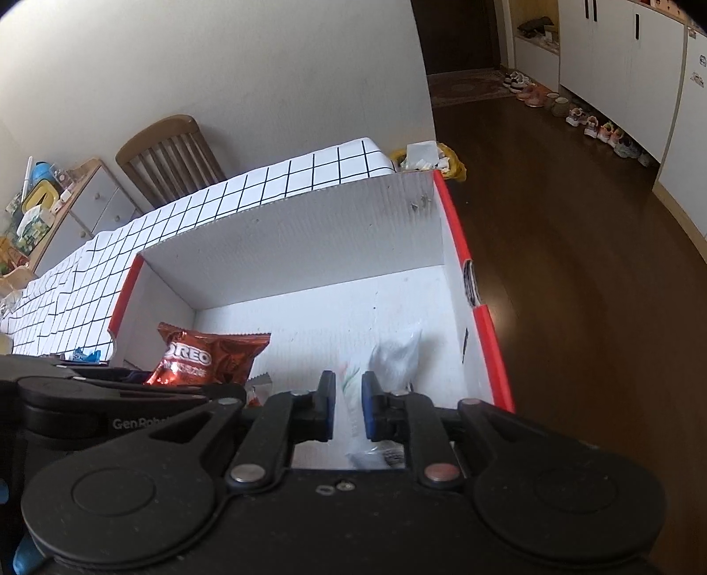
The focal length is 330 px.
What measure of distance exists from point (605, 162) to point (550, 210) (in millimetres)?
629

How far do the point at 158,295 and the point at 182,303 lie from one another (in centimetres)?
3.7

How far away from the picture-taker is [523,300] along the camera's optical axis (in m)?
0.999

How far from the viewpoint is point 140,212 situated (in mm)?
1179

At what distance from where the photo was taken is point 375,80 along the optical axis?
91.0 cm

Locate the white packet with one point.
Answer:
(393, 358)

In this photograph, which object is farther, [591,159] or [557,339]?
[591,159]

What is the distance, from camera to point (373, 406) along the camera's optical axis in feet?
0.331

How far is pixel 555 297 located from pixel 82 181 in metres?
1.768

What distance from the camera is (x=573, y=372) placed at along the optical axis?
2.686ft

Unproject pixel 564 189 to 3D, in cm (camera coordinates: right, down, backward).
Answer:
(99.9, -51.6, -121.4)

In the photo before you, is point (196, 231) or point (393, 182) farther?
point (196, 231)

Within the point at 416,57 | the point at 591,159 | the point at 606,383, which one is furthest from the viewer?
the point at 591,159

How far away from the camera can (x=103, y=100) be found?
75.7 centimetres

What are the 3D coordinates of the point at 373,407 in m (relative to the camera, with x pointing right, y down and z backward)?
(0.008, 0.033, -0.101)

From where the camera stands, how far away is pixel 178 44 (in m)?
0.690

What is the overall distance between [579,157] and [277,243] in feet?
5.923

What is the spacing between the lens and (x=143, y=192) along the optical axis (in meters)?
1.086
